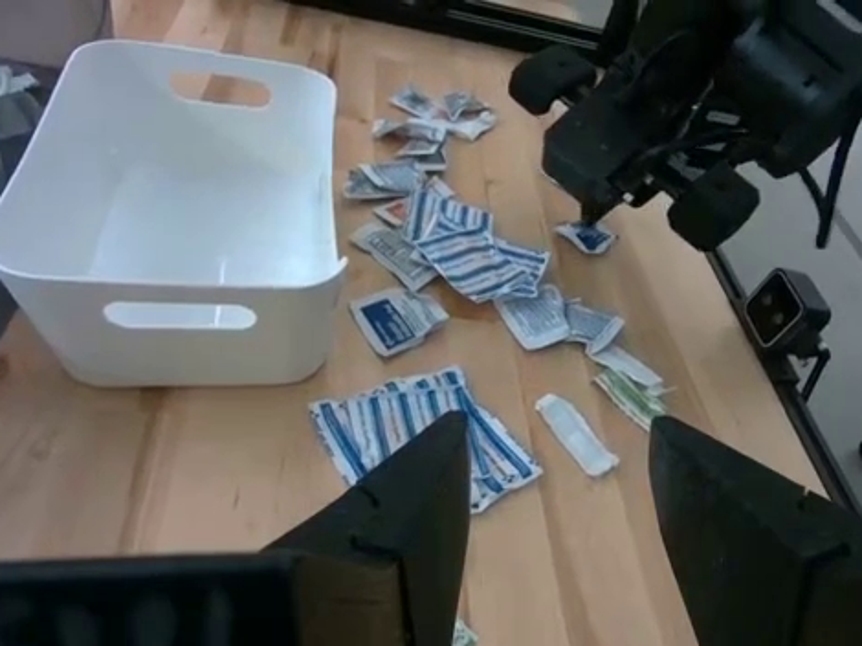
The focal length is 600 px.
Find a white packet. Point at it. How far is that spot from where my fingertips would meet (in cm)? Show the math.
Where the fingertips would meet: at (568, 439), depth ≈ 11.0 cm
White packet: at (567, 423), depth ≈ 34.4 cm
Forward = object depth − fingertip depth = 34.4 − 11.0 = 23.4 cm
Right of the fingertips ≈ 2.1 cm
Down from the fingertips ≈ 3.2 cm
Distance = √(forward² + right² + down²) = √(23.4² + 2.1² + 3.2²) = 23.7 cm
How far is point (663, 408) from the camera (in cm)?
37.1
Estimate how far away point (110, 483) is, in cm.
25.6
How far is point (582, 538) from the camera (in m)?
0.300
